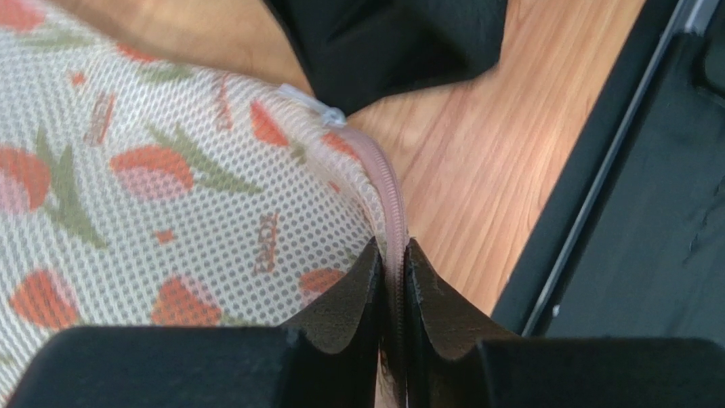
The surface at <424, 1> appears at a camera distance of 0.08 m.
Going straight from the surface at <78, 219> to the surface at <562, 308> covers 0.21 m.
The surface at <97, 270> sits 0.17 m from the camera.
